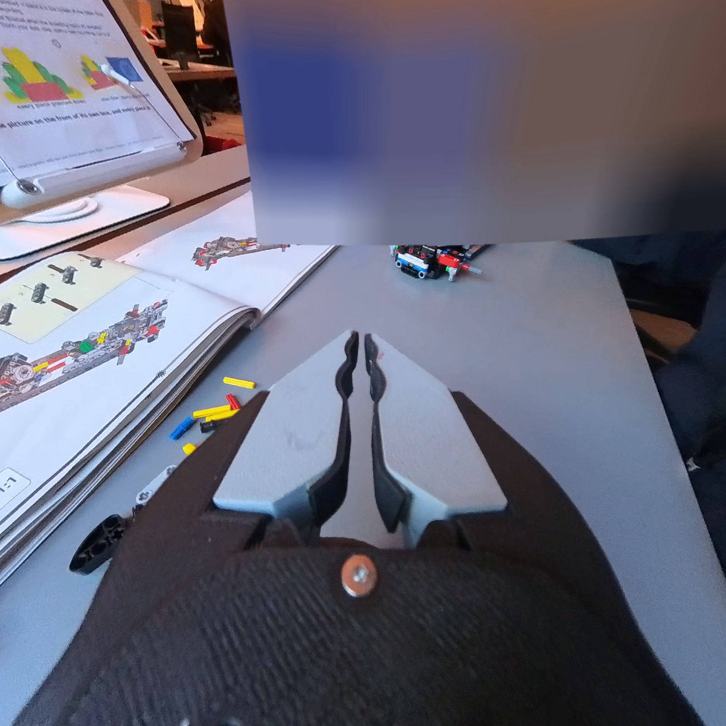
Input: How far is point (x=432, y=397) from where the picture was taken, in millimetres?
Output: Approximately 93 mm.
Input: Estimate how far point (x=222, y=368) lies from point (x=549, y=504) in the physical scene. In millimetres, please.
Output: Approximately 227 mm.
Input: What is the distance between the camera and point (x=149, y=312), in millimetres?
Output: Estimated at 250 mm.
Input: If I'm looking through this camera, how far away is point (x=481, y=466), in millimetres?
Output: Approximately 72 mm.
